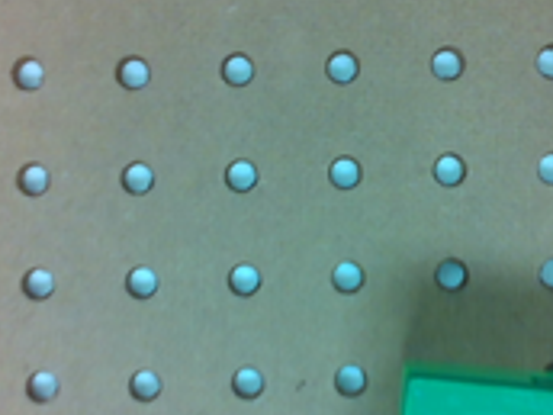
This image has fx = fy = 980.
**Question:** Depth to the spot at x=159, y=146, please. Answer in a sentence.
**Answer:** Seen from the camera, the spot at x=159, y=146 lies at a depth of 23.6cm.

**Question:** From the camera, how far is the spot at x=339, y=368? Answer in a sentence.
**Answer:** Looking through the camera, the spot at x=339, y=368 is about 23.2cm away.

**Question:** Which is at a greater distance from the camera, the spot at x=416, y=329 or the spot at x=474, y=410? Answer in a sentence.
**Answer:** Between the spot at x=416, y=329 and the spot at x=474, y=410, the object deeper in the scene is the spot at x=416, y=329.

